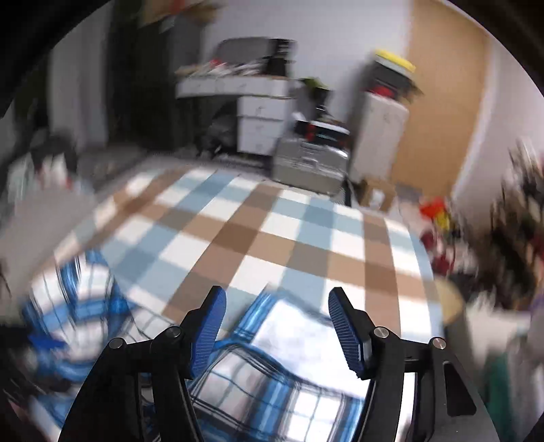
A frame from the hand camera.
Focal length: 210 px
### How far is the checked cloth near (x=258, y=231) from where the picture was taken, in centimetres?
33.1 centimeters.

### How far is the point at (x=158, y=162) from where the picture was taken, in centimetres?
136.0 centimeters.

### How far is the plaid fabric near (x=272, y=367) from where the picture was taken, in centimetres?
15.3 centimeters.

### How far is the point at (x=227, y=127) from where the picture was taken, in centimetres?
136.6 centimeters.

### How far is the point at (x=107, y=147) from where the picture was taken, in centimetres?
160.4 centimeters.

